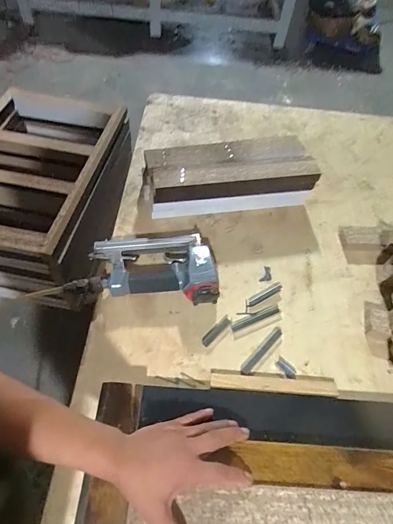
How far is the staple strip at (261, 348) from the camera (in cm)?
51.2
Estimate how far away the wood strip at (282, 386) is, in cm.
48.2
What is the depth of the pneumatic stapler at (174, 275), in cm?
55.2
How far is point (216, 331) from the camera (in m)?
0.52
